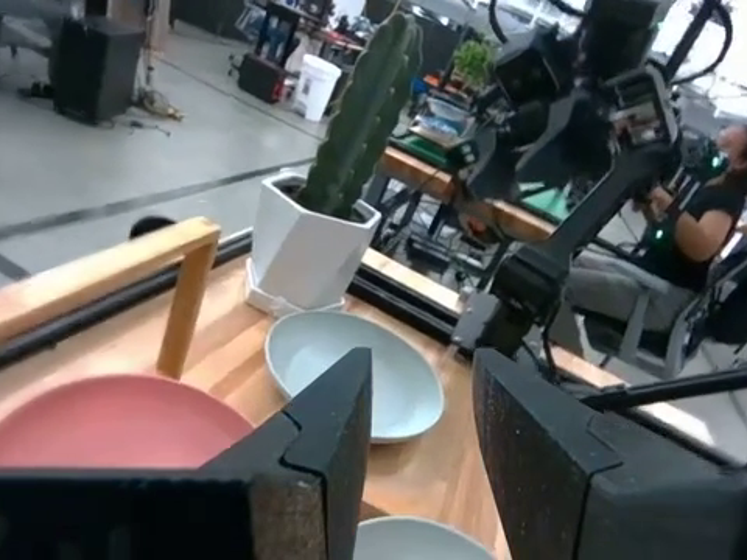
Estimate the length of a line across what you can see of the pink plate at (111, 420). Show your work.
Actual size: about 15.6 cm
Edge pixels: (0, 421), (246, 421)
Size in the image = 246 - 0 = 246 px
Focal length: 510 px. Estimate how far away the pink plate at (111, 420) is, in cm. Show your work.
Depth = focal length * actual size / size in the image = 510 * 15.6 / 246 = 32.3 cm
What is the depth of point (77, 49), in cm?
296.6
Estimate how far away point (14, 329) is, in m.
0.220
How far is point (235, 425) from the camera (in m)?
0.384
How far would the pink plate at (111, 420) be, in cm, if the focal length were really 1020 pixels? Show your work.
Depth = focal length * actual size / size in the image = 1020 * 15.6 / 246 = 64.7 cm
